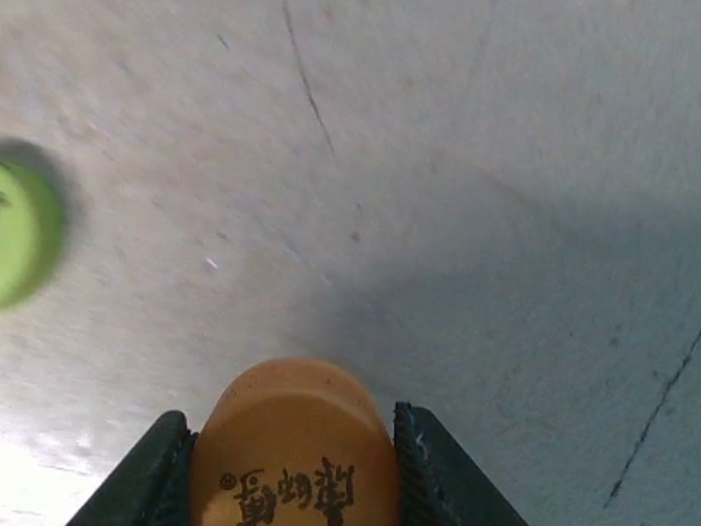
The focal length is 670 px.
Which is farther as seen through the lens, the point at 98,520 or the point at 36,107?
the point at 36,107

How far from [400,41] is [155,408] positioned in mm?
85

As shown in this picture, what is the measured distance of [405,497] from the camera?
89 millimetres

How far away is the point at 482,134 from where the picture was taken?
13.0 centimetres

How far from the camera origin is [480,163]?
0.130m

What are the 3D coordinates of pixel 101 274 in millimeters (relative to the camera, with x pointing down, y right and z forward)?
(2, -48, 126)

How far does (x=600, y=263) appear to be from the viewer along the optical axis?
0.132m

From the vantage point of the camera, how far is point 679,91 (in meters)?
0.132

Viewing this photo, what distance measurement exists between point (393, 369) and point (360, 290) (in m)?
0.016

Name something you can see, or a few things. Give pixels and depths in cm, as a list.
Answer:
- orange cap (295, 487): 8.7 cm

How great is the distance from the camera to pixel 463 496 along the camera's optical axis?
0.070 metres

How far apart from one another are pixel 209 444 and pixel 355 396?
0.021 meters

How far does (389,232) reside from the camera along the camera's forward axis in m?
0.129

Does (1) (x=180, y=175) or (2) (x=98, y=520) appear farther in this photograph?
(1) (x=180, y=175)

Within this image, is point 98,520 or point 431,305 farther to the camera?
point 431,305

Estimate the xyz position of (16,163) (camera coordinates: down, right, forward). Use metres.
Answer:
(-0.019, -0.065, 0.124)

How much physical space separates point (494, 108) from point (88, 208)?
81 millimetres

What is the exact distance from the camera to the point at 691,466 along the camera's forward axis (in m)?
0.134
